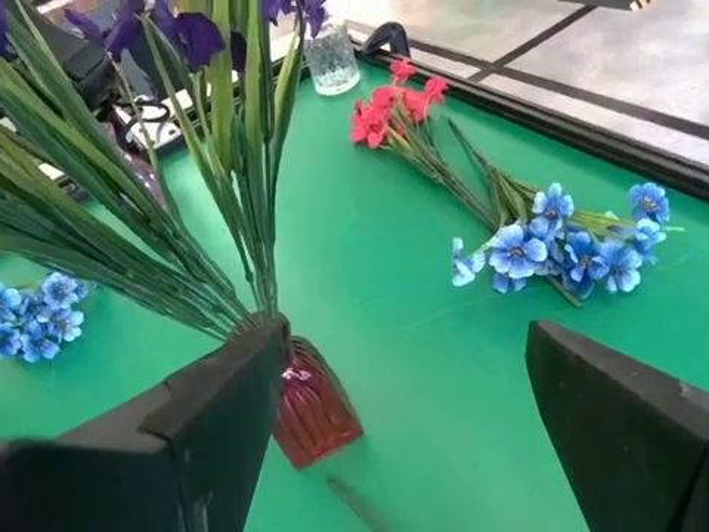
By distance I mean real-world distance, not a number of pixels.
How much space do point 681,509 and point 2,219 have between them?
0.200 metres

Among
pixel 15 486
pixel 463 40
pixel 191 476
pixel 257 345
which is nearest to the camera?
pixel 15 486

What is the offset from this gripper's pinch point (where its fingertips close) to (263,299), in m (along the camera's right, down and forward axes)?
(-0.058, -0.001, 0.134)

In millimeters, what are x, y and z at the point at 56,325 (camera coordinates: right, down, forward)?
(-279, 56, 450)

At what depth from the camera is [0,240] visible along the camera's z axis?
0.545 ft

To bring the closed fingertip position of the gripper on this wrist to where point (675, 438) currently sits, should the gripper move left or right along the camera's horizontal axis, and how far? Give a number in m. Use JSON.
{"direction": "right", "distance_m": 0.032}

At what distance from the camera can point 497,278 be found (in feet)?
1.221

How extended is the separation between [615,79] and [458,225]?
1.874 metres

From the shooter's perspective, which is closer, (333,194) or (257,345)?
(257,345)

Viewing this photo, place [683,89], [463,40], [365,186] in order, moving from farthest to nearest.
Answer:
[463,40], [683,89], [365,186]

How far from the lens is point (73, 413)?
1.312 ft

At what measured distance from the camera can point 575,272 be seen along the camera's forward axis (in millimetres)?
333

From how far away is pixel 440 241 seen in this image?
0.426 meters

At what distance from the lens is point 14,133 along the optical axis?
0.179 metres

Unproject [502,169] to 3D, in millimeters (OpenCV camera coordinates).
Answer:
(146, -95, 466)

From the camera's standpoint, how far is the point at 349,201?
49.8cm

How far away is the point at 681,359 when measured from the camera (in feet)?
0.989

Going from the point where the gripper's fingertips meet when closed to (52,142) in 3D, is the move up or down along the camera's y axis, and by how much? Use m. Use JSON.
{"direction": "up", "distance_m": 0.065}

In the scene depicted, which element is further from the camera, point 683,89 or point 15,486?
point 683,89

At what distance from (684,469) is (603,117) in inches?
78.03

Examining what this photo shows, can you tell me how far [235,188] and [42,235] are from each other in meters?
0.073

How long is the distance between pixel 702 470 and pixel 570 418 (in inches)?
1.17

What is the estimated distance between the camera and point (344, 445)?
0.317 meters

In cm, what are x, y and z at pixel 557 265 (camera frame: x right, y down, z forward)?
(15.2, -0.1, 35.5)

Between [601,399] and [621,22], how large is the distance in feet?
8.695

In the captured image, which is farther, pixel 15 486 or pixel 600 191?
pixel 600 191

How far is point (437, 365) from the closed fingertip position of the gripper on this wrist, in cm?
24.6
